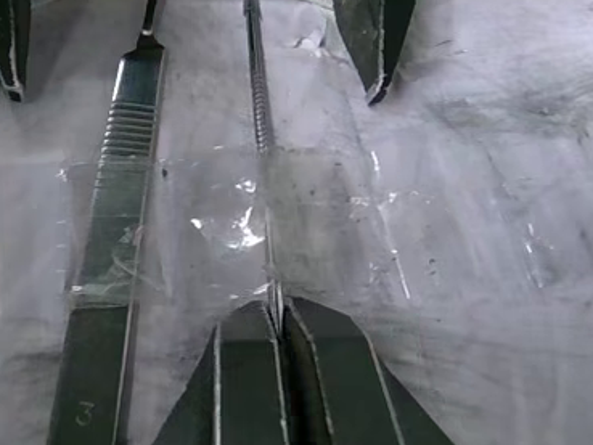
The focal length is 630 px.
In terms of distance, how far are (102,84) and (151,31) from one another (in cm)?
2.1

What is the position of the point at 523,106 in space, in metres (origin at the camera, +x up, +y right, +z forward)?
(0.024, 0.047, 0.143)

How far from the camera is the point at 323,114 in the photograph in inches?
5.31

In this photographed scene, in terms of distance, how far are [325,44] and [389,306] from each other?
0.070 meters

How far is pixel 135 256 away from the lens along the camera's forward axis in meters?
0.104

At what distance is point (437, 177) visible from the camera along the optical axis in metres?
0.127

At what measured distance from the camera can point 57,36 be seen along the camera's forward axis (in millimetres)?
139

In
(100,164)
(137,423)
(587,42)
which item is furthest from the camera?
(587,42)

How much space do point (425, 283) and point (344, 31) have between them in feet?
0.223

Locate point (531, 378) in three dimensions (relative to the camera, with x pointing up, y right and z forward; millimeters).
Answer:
(-25, 37, 104)

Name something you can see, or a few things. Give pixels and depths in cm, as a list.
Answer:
- flat scalpel handle [102, 304]: 9.7 cm

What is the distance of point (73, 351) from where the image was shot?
9.2cm

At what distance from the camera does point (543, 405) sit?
0.101 m

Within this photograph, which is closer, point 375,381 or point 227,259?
point 375,381

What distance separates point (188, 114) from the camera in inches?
5.07

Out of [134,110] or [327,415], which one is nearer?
[327,415]

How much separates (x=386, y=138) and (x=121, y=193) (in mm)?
55

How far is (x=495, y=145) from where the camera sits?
135 mm
